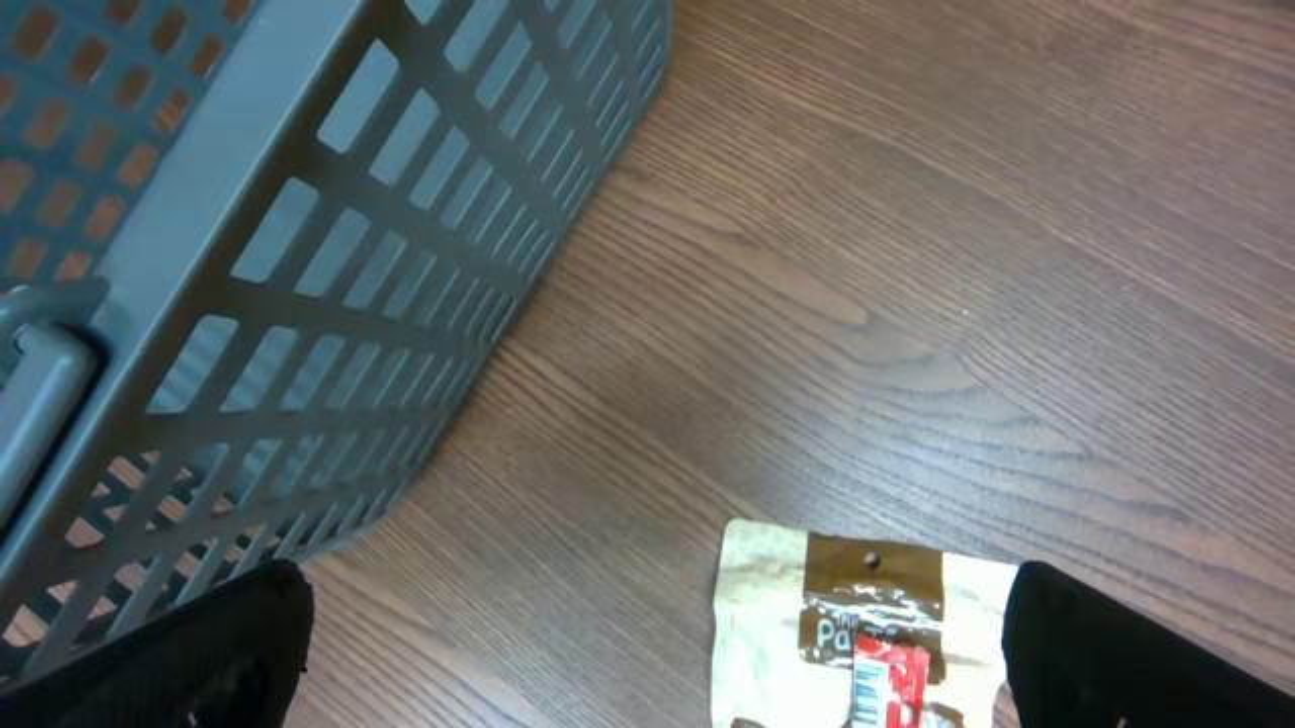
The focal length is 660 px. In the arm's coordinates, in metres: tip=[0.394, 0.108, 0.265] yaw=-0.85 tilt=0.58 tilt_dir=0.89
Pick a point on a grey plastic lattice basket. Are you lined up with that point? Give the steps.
Grey plastic lattice basket: at (304, 170)
Spot straight below the gripper: (702, 480)
Offset right in the picture ~ -0.080 m
Offset up in the picture ~ 0.081 m
Picture right, in the arm's axes = (cos(yaw), sin(yaw)) = (cos(-0.85), sin(-0.85)) = (0.660, -0.751)
Picture up, in the arm's axes = (-sin(yaw), cos(yaw)) = (0.751, 0.660)
Move = offset right * picture right + offset up * picture up = -0.080 * (0.660, -0.751) + 0.081 * (0.751, 0.660) = (0.008, 0.114) m
New position = tip + move = (0.394, 0.108) + (0.008, 0.114) = (0.402, 0.222) m
Distance to move = sqrt(0.008**2 + 0.114**2) = 0.114 m
Lined up (within 0.02 m)? 0.114 >= 0.02, so no
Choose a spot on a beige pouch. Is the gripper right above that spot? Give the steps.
Beige pouch: at (812, 589)
Spot straight below the gripper: (702, 480)
Offset right in the picture ~ 0.057 m
Offset up in the picture ~ -0.054 m
Picture right, in the arm's axes = (cos(yaw), sin(yaw)) = (cos(-0.85), sin(-0.85)) = (0.660, -0.751)
Picture up, in the arm's axes = (-sin(yaw), cos(yaw)) = (0.751, 0.660)
Move = offset right * picture right + offset up * picture up = 0.057 * (0.660, -0.751) + (-0.054) * (0.751, 0.660) = (-0.003, -0.078) m
New position = tip + move = (0.394, 0.108) + (-0.003, -0.078) = (0.391, 0.030) m
Distance to move = sqrt((-0.003)**2 + (-0.078)**2) = 0.078 m
Lined up (within 0.02 m)? 0.078 >= 0.02, so no
